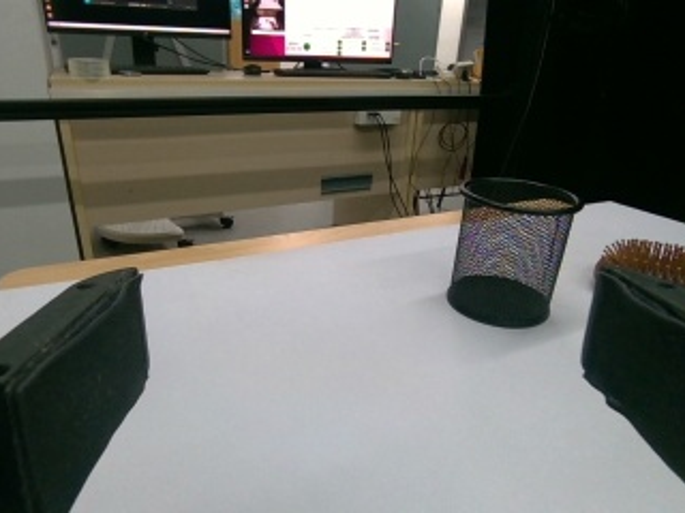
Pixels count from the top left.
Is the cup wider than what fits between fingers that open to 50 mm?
yes
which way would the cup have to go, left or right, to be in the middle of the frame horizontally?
left
